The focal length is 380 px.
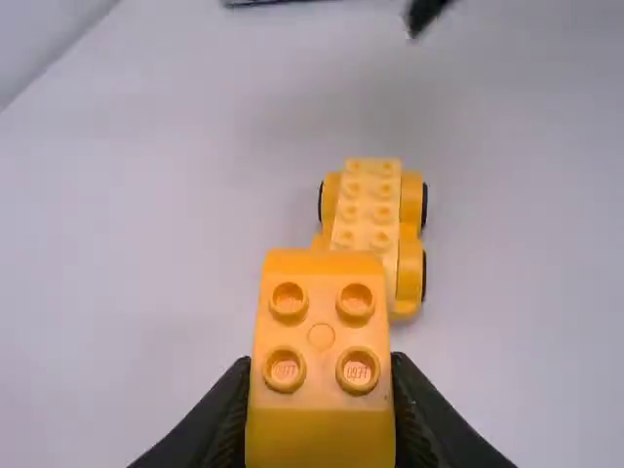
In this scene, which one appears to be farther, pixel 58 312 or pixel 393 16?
pixel 393 16

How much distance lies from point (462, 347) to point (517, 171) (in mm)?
131

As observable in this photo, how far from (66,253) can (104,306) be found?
0.061 metres

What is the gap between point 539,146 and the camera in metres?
0.258

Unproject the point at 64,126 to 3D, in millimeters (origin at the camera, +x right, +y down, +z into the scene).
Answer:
(-238, -104, 351)

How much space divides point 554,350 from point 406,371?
0.134 m

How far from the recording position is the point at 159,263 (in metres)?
0.236

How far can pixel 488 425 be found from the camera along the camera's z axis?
0.525 feet

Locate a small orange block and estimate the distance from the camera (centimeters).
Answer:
(323, 327), 9.2 centimeters

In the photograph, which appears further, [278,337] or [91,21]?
[91,21]

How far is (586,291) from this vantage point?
191 millimetres

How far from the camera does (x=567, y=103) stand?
0.282 meters

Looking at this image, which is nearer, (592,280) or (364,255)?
(364,255)

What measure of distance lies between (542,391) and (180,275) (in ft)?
0.647

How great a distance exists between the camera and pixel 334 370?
0.286 ft

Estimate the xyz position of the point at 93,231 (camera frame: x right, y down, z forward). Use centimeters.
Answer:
(-15.7, -0.4, 26.1)

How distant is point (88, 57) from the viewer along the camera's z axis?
17.31 inches

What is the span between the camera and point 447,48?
1.156ft
